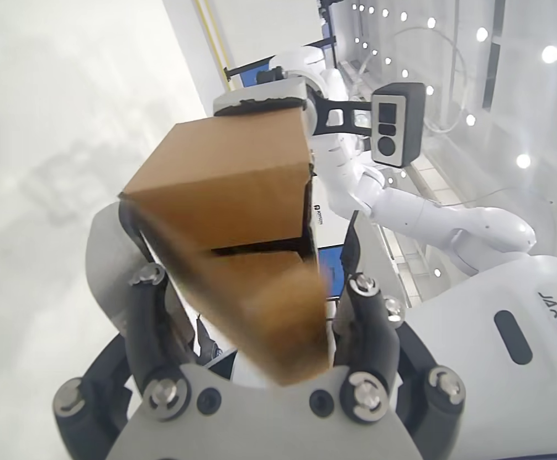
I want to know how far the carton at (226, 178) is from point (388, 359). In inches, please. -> 3.0 in.
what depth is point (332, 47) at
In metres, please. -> 2.455 m.
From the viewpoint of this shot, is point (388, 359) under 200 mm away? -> Yes.
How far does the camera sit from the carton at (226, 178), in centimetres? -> 9.8 cm.
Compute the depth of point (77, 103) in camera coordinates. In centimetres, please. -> 25.9 cm.
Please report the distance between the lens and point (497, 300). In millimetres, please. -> 363 mm.
